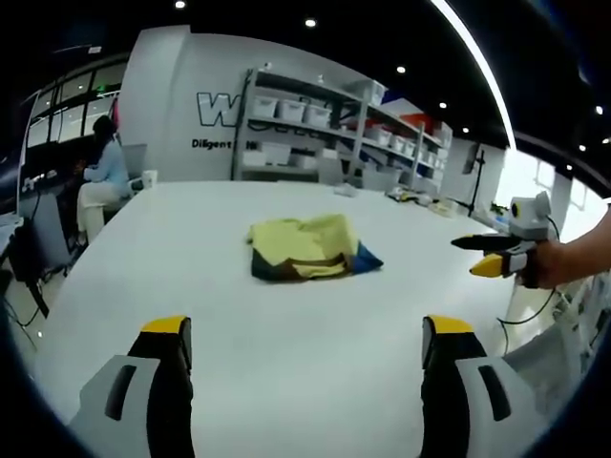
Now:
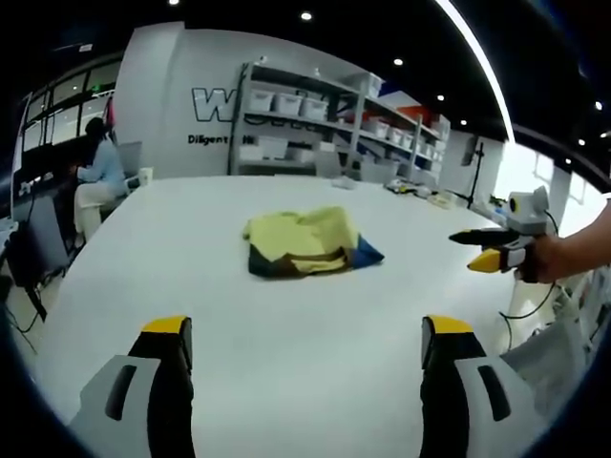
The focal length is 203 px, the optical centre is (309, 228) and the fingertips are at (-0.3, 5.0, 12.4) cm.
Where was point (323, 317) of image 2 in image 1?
[322, 319]
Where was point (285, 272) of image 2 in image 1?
[287, 276]
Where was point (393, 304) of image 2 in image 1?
[392, 308]
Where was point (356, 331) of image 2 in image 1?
[355, 333]
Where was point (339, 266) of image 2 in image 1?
[339, 271]
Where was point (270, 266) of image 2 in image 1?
[272, 270]
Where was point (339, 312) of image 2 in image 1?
[338, 315]
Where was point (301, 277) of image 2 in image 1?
[303, 281]
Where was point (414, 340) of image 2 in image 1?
[415, 340]
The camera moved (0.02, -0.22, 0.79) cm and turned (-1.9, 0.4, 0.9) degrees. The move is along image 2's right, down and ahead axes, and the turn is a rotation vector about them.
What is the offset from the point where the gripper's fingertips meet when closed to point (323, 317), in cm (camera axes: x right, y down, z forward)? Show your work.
In image 1: (322, 319)
Lens distortion: small
With the camera's turn undone = (322, 319) rotated by (1.9, -0.4, -0.9) degrees = (322, 311)
Disparity in y = 311 - 317 = -6 px, too small to triangulate
Depth by eye ≈ 25.9 cm
Right of the camera ≈ 1.9 cm
Down from the camera ≈ 12.2 cm
From the fingertips = (right, down, depth) - fingertips = (1.9, 12.2, 25.9) - (-0.3, 5.0, 12.4) = (2.2, 7.2, 13.5) cm
Between the fingers? no
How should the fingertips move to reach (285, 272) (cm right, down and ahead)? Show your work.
In image 1: (287, 276)
Lens distortion: small
With the camera's turn undone = (287, 276) rotated by (1.9, -0.4, -0.9) degrees = (286, 269)
Disparity in y = 269 - 272 = -3 px, too small to triangulate
Depth by eye ≈ 32.4 cm
Right of the camera ≈ -3.8 cm
Down from the camera ≈ 7.2 cm
From the fingertips = (right, down, depth) - fingertips = (-3.8, 7.2, 32.4) - (-0.3, 5.0, 12.4) = (-3.5, 2.2, 20.0) cm
Between the fingers? no
